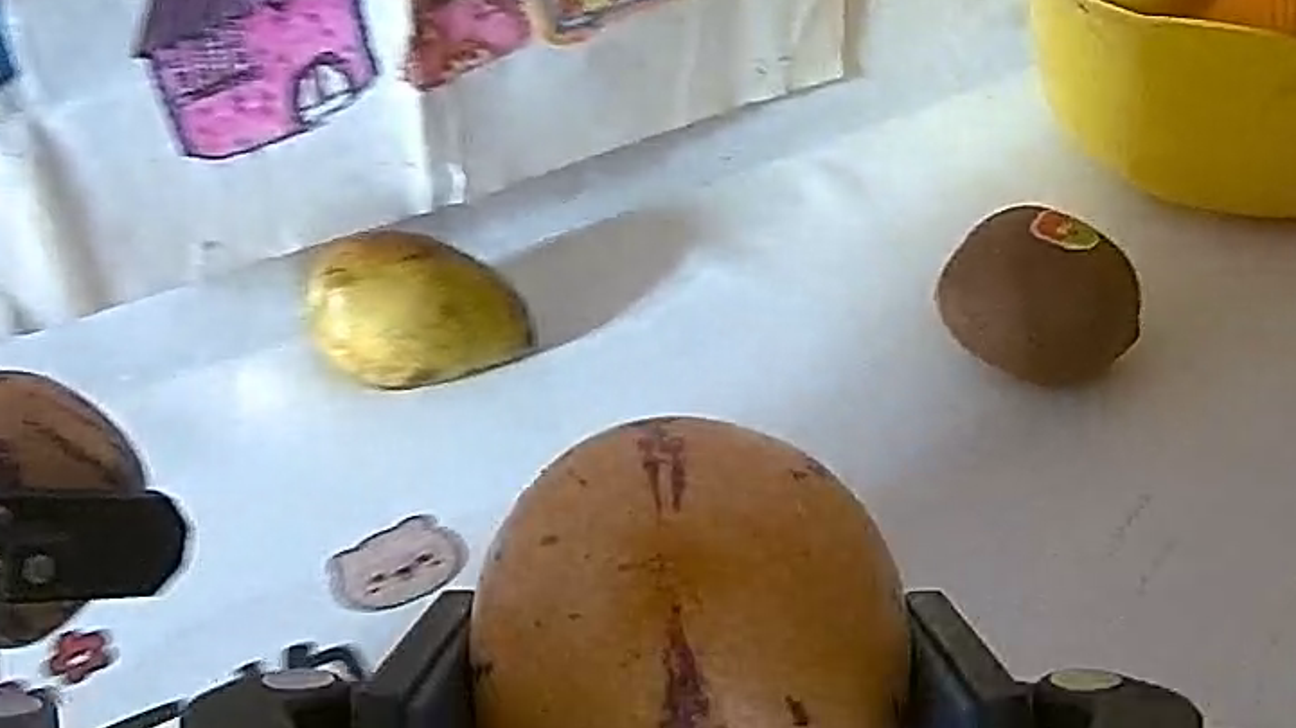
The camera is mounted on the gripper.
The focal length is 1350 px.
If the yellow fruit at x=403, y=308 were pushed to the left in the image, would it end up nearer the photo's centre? no
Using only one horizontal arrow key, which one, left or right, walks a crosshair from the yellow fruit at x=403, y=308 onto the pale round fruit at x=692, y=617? right
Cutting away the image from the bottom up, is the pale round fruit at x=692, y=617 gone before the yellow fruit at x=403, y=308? yes
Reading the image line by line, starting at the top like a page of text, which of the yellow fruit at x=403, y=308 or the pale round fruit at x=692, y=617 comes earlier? the yellow fruit
